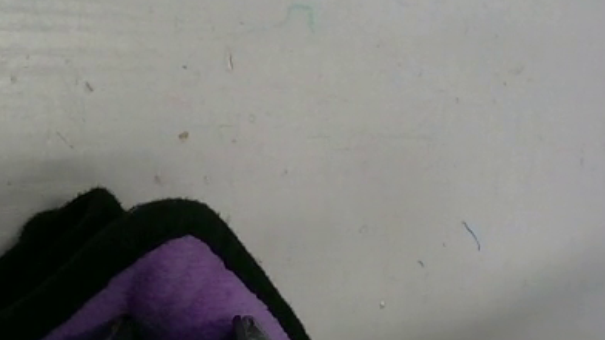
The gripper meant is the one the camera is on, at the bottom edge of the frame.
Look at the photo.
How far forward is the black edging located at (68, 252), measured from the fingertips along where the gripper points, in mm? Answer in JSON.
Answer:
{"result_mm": 12}
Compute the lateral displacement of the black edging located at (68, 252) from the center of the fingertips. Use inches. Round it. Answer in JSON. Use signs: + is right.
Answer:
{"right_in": -1}
